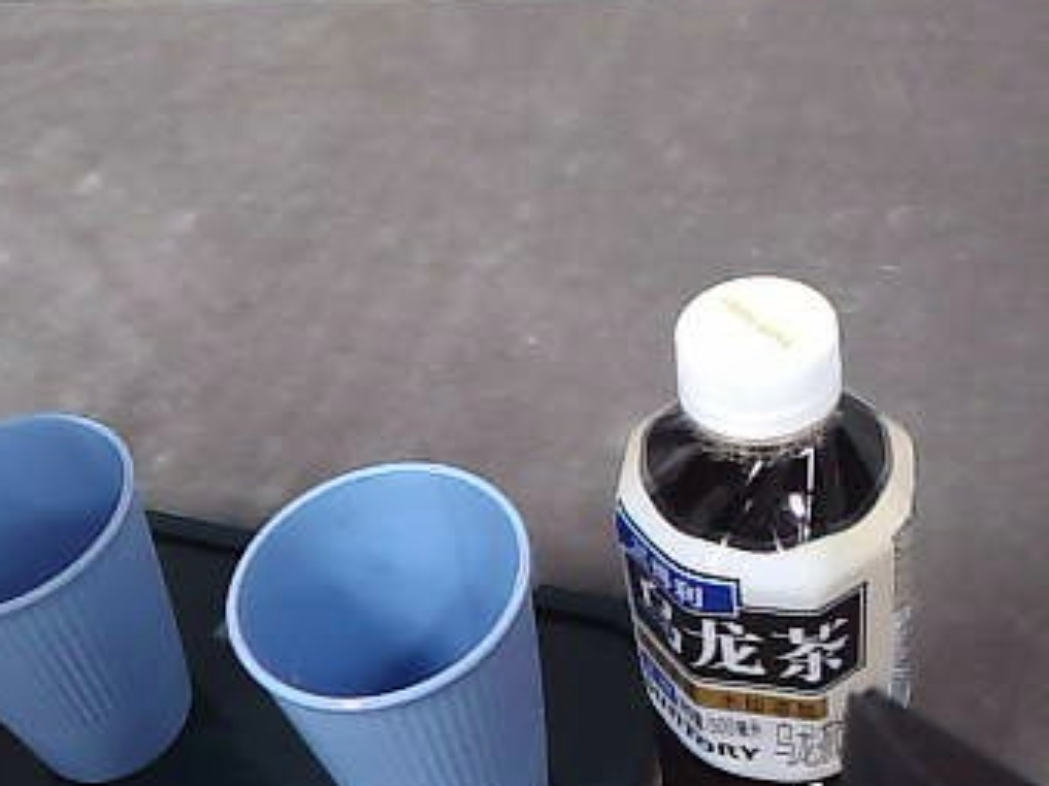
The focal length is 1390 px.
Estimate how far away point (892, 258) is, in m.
0.569
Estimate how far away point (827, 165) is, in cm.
61.9
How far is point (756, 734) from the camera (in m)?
0.302
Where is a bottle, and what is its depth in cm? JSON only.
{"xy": [762, 518], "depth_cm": 26.9}
